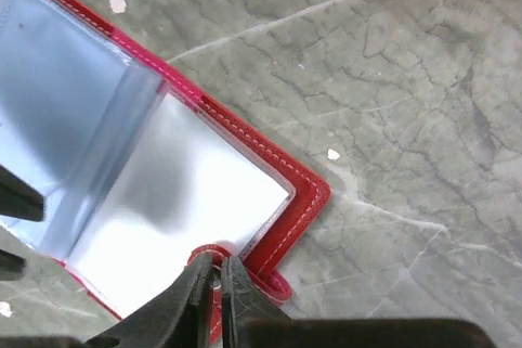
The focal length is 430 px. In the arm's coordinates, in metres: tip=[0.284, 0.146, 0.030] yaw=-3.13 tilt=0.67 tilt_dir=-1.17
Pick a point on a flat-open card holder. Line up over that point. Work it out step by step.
Flat-open card holder: pixel (149, 175)
Spot straight below the gripper: (238, 242)
Gap right in the picture ~ -0.037 m
Gap up in the picture ~ 0.024 m
Picture right, in the arm's axes = (cos(yaw), sin(yaw)) = (cos(-3.13), sin(-3.13)) = (-1.000, -0.012)
Picture up, in the arm's axes = (-sin(yaw), cos(yaw)) = (0.012, -1.000)
Move = gap right * picture right + gap up * picture up = -0.037 * (-1.000, -0.012) + 0.024 * (0.012, -1.000) = (0.037, -0.024) m
Target = tip + move = (0.284, 0.146) + (0.037, -0.024) = (0.321, 0.122) m
Length of the move = sqrt(0.037**2 + (-0.024)**2) = 0.044 m
Already lined up (within 0.02 m)? 0.044 >= 0.02, so no
